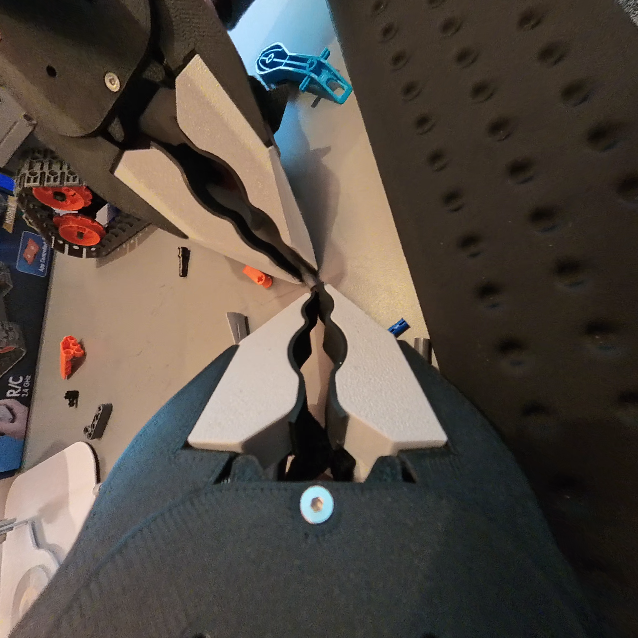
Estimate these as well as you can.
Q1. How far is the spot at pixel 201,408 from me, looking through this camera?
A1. 2.8 inches

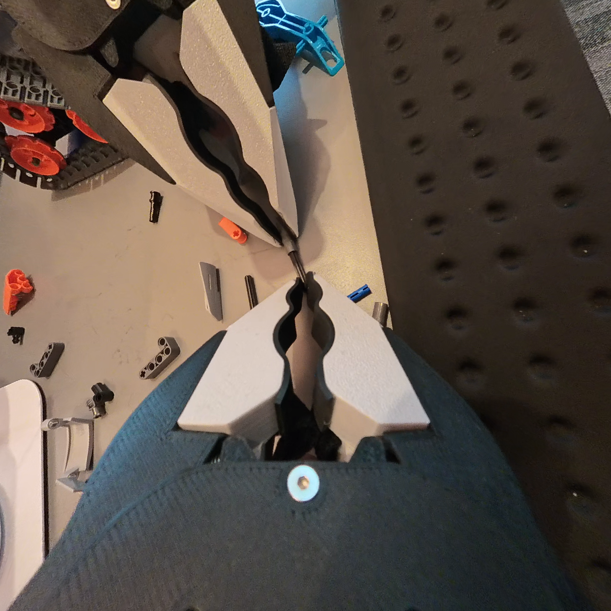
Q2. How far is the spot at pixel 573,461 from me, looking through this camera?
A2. 3.5 inches

